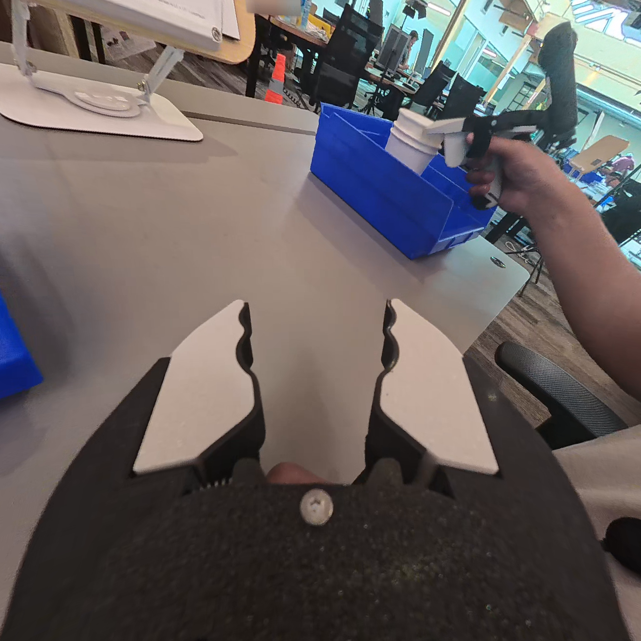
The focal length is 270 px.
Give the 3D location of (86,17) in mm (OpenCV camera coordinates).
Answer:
(-226, -293, 260)

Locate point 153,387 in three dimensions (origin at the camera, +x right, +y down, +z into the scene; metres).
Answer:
(-0.048, 0.019, 0.078)

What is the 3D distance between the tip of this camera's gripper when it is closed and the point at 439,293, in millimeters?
299

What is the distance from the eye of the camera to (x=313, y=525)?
48 millimetres

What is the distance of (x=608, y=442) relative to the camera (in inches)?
10.39

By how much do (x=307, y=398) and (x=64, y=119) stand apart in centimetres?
44.4

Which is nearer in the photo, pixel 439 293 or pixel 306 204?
pixel 439 293

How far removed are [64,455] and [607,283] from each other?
568 mm

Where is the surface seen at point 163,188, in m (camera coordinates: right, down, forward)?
(-0.184, -0.155, 0.315)

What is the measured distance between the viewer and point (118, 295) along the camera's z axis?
0.683ft

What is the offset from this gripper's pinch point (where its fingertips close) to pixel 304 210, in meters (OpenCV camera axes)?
(-0.023, -0.156, 0.259)

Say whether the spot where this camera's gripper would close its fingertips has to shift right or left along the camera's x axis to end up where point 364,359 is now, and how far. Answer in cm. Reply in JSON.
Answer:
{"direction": "right", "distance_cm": 4.3}

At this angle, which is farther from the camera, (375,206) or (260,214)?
(375,206)

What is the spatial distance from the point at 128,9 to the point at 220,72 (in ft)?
14.39

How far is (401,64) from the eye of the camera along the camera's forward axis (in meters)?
3.45

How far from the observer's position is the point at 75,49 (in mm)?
1072

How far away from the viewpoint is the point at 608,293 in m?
0.36

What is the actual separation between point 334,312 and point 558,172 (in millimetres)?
358

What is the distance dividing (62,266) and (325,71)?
3101 mm

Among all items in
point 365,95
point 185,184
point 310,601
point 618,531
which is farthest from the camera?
point 365,95

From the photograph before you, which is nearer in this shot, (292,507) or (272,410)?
(292,507)

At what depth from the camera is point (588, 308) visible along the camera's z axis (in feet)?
1.22

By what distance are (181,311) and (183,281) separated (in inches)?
1.37

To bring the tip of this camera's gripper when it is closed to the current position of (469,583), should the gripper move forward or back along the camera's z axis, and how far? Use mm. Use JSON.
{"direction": "back", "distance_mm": 103}

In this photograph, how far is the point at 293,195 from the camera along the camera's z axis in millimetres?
419

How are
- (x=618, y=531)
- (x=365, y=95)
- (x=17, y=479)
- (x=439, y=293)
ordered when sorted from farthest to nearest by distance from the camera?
(x=365, y=95) > (x=439, y=293) > (x=618, y=531) > (x=17, y=479)

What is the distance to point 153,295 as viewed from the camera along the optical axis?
21.9cm
